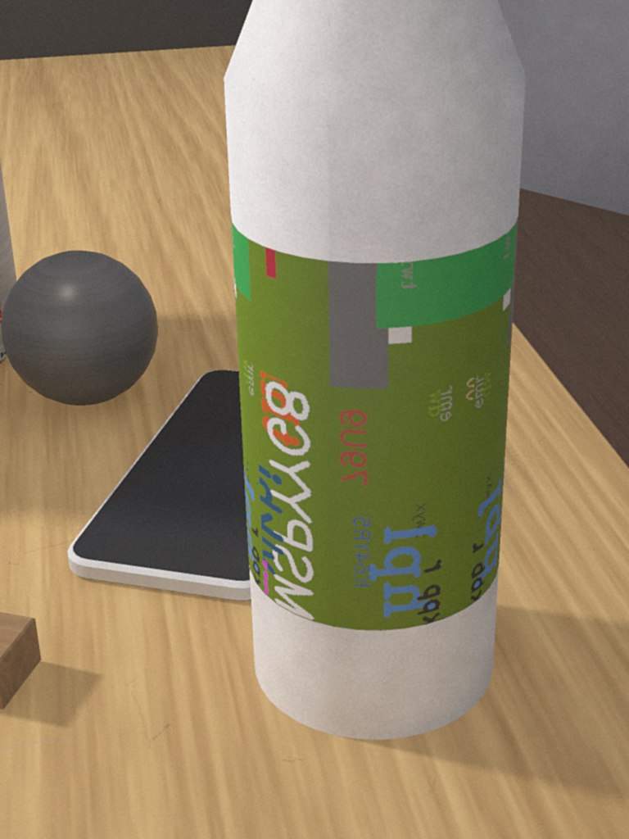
Q: Roughly how far is the surface at (x=273, y=560) from the ball at (x=79, y=328) in the actual scene?
(A) 0.199 metres
(B) 0.128 metres
A: A
Q: Depth order question: does the ball at (x=79, y=328) come after the surface at (x=465, y=57) going away from the camera?
(A) No
(B) Yes
A: B
Q: If I'm looking through this camera, how far away is the surface at (x=626, y=279)?
(A) 5.317 metres
(B) 2.504 metres
A: B
Q: The surface at (x=273, y=560) — depth?
(A) 0.731 metres
(B) 0.195 metres
(C) 0.377 metres
(D) 0.100 metres
A: C
Q: Give the depth of the surface at (x=447, y=451) relative to the camera.
(A) 0.350 metres
(B) 0.575 metres
(C) 0.944 metres
A: A
Q: What's the z-distance of the surface at (x=41, y=410) from the camera?
(A) 0.579 metres
(B) 0.271 metres
(C) 0.396 metres
(D) 0.847 metres
A: A
Q: What's the depth of the surface at (x=606, y=383) in this frame?
(A) 2.129 metres
(B) 1.083 metres
(C) 4.186 metres
A: A
Q: If you stretched a string from the surface at (x=626, y=279) straight to the surface at (x=311, y=561), how long would it be?
(A) 2.238 metres
(B) 6.091 metres
(C) 3.692 metres
A: A
